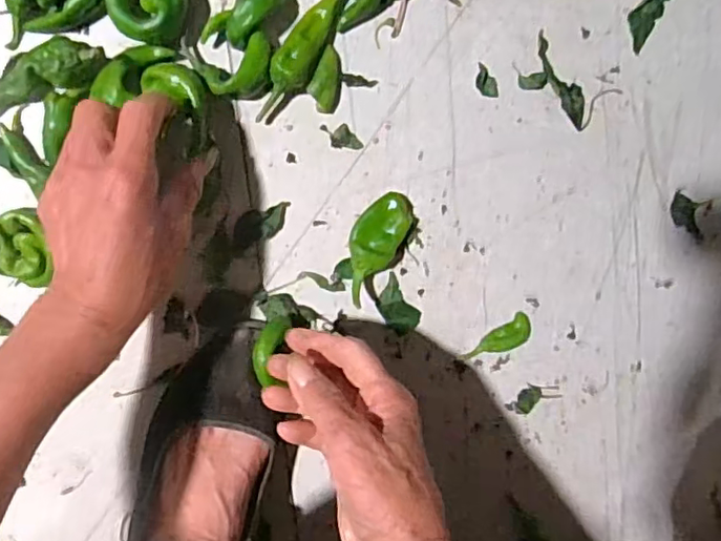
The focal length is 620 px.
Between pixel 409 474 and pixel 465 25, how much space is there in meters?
0.301

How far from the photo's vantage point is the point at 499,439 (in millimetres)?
505

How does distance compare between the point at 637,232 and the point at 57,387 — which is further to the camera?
the point at 637,232

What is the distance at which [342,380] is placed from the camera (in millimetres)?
385

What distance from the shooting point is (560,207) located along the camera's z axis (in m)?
0.478

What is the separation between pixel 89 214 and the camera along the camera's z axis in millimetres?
320

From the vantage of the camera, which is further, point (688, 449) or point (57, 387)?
point (688, 449)

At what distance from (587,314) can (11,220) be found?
423 mm

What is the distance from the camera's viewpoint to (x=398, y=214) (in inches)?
17.35

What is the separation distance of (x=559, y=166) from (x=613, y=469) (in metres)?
0.246

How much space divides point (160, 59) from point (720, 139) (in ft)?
1.349

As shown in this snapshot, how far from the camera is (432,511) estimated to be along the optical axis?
0.320 m

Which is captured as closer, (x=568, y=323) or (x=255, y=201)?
(x=255, y=201)

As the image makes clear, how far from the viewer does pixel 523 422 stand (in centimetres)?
50.7

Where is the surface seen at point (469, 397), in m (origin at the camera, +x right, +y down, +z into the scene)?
(0.083, 0.097, 0.497)

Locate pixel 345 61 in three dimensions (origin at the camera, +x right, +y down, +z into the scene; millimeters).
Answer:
(-11, -146, 428)

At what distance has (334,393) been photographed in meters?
0.352

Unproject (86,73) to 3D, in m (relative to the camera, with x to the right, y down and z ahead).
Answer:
(-0.179, -0.129, 0.387)

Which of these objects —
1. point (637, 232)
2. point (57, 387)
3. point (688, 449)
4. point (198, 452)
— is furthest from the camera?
point (688, 449)

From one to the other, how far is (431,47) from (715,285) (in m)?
0.285

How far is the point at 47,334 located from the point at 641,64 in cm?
43.4

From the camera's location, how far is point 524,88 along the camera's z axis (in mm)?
452

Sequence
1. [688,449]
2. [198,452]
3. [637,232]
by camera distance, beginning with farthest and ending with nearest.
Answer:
[688,449]
[637,232]
[198,452]
